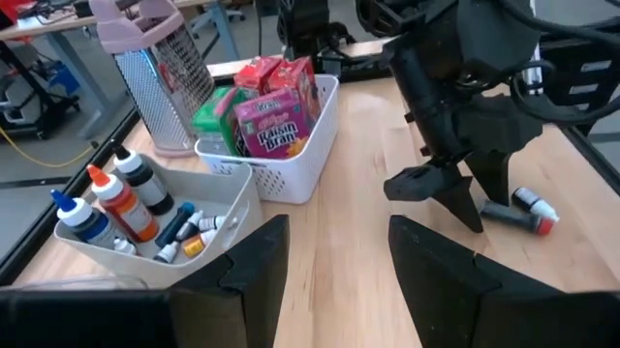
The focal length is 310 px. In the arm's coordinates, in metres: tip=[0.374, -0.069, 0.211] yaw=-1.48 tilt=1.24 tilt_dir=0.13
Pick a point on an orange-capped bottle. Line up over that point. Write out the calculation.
Orange-capped bottle: at (119, 201)
Where the gripper would land: below the picture
Offset right in the picture ≈ -0.253 m
Offset up in the picture ≈ 0.188 m
Picture right, in the arm's axes = (cos(yaw), sin(yaw)) = (cos(-1.48), sin(-1.48)) = (0.091, -0.996)
Picture up, in the arm's axes = (-sin(yaw), cos(yaw)) = (0.996, 0.091)
Move = offset right × picture right + offset up × picture up = -0.253 × (0.091, -0.996) + 0.188 × (0.996, 0.091) = (0.164, 0.269) m
Target = tip + move = (0.374, -0.069) + (0.164, 0.269) = (0.538, 0.200) m
Distance to move = √(0.164² + 0.269²) = 0.315 m
Lined up already (within 0.02 m)? 0.315 ≥ 0.02, so no
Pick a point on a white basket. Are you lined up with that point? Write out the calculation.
White basket: at (287, 177)
Where the gripper would land: below the picture
Offset right in the picture ≈ -0.061 m
Offset up in the picture ≈ 0.214 m
Picture right, in the arm's axes = (cos(yaw), sin(yaw)) = (cos(-1.48), sin(-1.48)) = (0.091, -0.996)
Picture up, in the arm's axes = (-sin(yaw), cos(yaw)) = (0.996, 0.091)
Move = offset right × picture right + offset up × picture up = -0.061 × (0.091, -0.996) + 0.214 × (0.996, 0.091) = (0.208, 0.080) m
Target = tip + move = (0.374, -0.069) + (0.208, 0.080) = (0.582, 0.011) m
Distance to move = √(0.208² + 0.080²) = 0.223 m
Lined up (within 0.02 m)? 0.223 ≥ 0.02, so no
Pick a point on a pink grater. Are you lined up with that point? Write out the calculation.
Pink grater: at (149, 44)
Where the gripper would land: below the picture
Offset right in the picture ≈ -0.240 m
Offset up in the picture ≈ 0.376 m
Picture right, in the arm's axes = (cos(yaw), sin(yaw)) = (cos(-1.48), sin(-1.48)) = (0.091, -0.996)
Picture up, in the arm's axes = (-sin(yaw), cos(yaw)) = (0.996, 0.091)
Move = offset right × picture right + offset up × picture up = -0.240 × (0.091, -0.996) + 0.376 × (0.996, 0.091) = (0.353, 0.273) m
Target = tip + move = (0.374, -0.069) + (0.353, 0.273) = (0.727, 0.204) m
Distance to move = √(0.353² + 0.273²) = 0.446 m
Lined up (within 0.02 m)? 0.446 ≥ 0.02, so no
